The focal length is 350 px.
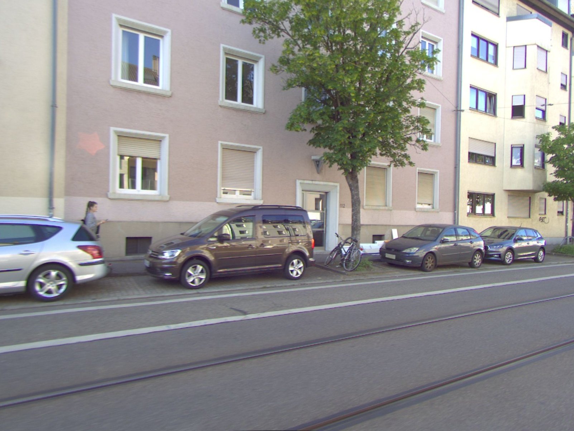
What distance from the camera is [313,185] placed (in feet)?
46.0

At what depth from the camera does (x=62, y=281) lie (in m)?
6.35

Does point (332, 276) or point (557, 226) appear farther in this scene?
point (557, 226)

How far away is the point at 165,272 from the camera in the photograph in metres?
7.53

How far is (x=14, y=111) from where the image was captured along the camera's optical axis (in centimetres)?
893

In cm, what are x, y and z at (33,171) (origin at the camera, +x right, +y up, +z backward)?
(-670, 111, -915)

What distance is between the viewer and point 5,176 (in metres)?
8.86

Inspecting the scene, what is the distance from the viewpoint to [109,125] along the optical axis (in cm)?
1007

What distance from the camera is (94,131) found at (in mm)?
9892

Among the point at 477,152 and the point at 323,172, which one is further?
the point at 477,152

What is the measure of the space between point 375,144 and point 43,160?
30.2 ft

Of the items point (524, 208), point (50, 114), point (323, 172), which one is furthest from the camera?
point (524, 208)

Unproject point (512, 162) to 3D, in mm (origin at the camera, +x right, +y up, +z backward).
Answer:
(12943, 2895, -20651)

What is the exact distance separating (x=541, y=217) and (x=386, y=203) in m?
14.0

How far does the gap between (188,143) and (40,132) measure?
3.98 meters

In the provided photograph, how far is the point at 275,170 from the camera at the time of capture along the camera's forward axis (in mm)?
13039

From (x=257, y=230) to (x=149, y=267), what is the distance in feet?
8.58

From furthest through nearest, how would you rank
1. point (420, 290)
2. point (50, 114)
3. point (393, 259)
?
point (393, 259) > point (50, 114) > point (420, 290)

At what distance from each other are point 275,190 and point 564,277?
29.3ft

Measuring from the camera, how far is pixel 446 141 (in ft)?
59.9

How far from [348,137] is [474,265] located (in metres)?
6.61

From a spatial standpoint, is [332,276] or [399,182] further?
[399,182]

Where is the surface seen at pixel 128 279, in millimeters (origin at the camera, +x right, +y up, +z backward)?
(-3706, -1440, -8153)
